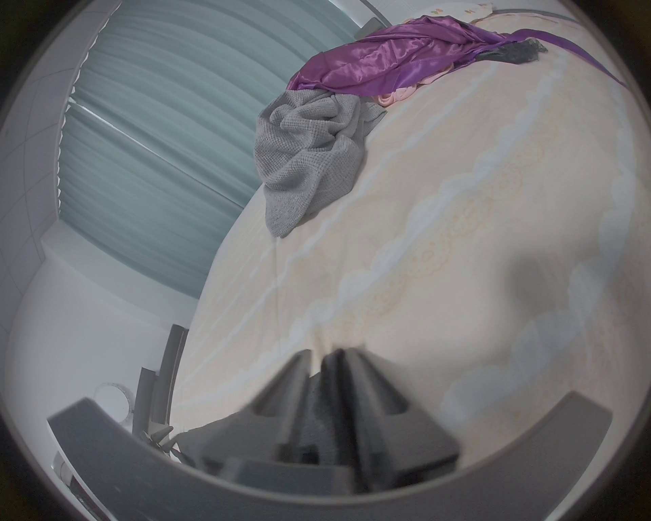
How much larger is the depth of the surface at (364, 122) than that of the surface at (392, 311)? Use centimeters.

11.8 cm.

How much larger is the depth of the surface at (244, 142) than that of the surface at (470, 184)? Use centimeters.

101.5 cm.

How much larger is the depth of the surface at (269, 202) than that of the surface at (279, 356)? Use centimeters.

10.1 cm.

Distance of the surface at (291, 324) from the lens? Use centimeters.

13.4 cm.

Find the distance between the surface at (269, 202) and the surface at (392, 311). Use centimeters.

21.0 cm.

